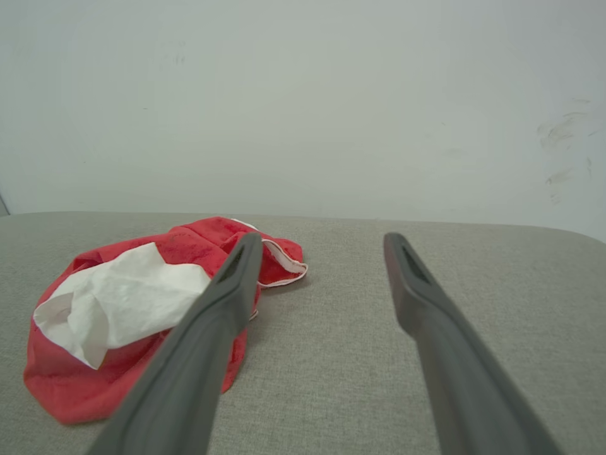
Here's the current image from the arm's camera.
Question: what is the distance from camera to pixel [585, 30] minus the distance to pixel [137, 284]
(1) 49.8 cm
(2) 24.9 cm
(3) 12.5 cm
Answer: 2

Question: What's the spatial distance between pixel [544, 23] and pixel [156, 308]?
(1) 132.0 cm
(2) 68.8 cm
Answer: 2

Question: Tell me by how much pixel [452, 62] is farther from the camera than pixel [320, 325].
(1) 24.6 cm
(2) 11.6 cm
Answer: 1

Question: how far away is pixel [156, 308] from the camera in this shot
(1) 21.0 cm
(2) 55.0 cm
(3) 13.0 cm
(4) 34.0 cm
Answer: 1

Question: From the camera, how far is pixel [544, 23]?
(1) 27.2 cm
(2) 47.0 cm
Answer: 2

